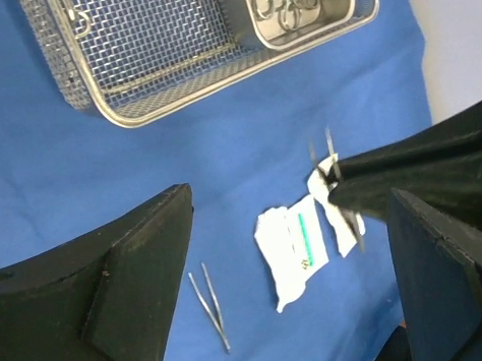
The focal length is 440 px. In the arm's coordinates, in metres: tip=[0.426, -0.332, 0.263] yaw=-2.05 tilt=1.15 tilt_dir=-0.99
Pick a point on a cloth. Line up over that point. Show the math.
Cloth: pixel (2, 172)
Going straight down, the gripper lands at: (46, 175)
Error right in the image ≈ -0.026 m
Error up in the image ≈ 0.003 m
Image right, in the arm's axes = (cos(yaw), sin(yaw)) = (cos(-2.05), sin(-2.05)) = (-0.461, -0.887)
Image up, in the arm's axes = (-sin(yaw), cos(yaw)) = (0.887, -0.461)
Move = error right * image right + error up * image up = -0.026 * (-0.461, -0.887) + 0.003 * (0.887, -0.461) = (0.015, 0.022) m
Goal = tip + move = (0.426, -0.332) + (0.015, 0.022) = (0.441, -0.310) m
Length of the move = sqrt(0.015^2 + 0.022^2) = 0.027 m
Lined up before moving (within 0.02 m)? 0.027 >= 0.02, so no
